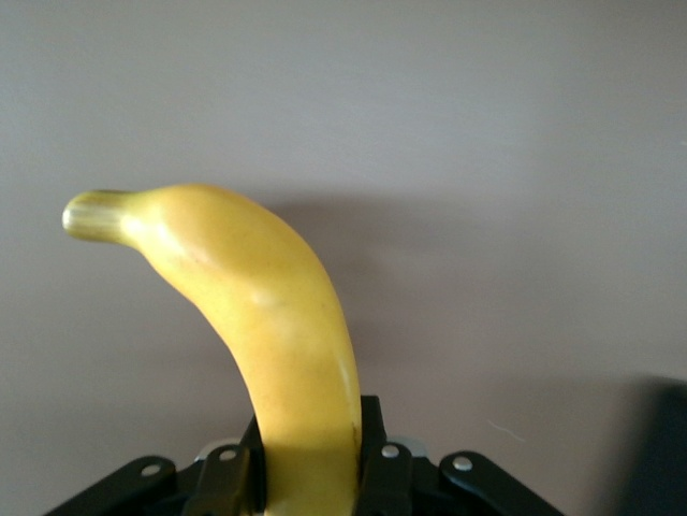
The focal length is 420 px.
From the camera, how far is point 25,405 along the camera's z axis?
11.29 inches

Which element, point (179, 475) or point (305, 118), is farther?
point (305, 118)

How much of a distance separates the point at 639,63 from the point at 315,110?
0.633 feet

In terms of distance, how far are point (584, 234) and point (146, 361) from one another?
0.300 m

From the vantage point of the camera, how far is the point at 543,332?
11.02 inches

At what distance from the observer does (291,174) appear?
0.835ft

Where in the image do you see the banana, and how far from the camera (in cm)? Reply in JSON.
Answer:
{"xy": [268, 313], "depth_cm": 11.8}

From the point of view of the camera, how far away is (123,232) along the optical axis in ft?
0.429

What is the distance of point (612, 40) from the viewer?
24.0cm

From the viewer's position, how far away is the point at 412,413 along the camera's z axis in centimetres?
29.2

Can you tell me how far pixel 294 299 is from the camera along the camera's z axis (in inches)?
4.72

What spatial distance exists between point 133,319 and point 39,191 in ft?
0.317

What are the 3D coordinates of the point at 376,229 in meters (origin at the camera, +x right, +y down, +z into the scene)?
(0.019, -0.021, 0.263)

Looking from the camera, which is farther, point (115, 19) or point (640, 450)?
point (640, 450)

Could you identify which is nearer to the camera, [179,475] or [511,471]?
[179,475]

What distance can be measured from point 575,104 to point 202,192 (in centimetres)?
23.1

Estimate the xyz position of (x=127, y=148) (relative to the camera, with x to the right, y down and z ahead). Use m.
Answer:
(-0.132, -0.068, 0.248)

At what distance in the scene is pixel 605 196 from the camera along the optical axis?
0.853ft
